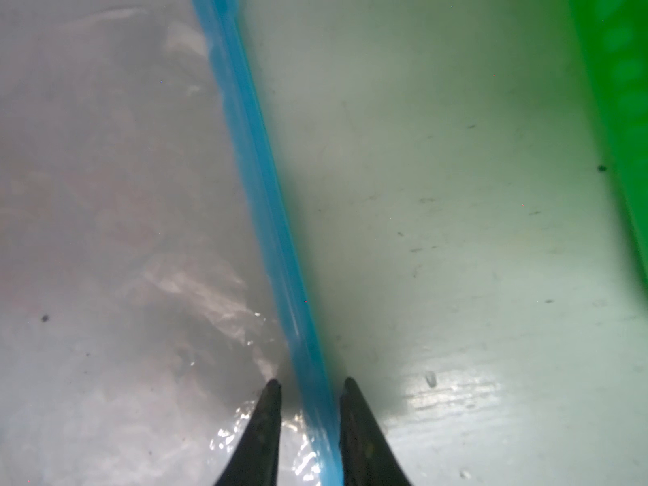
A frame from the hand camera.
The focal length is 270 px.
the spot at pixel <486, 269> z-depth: 9.0 cm
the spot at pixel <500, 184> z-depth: 8.7 cm
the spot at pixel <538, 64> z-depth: 8.3 cm
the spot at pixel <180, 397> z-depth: 9.9 cm
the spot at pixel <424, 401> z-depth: 9.7 cm
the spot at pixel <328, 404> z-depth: 9.8 cm
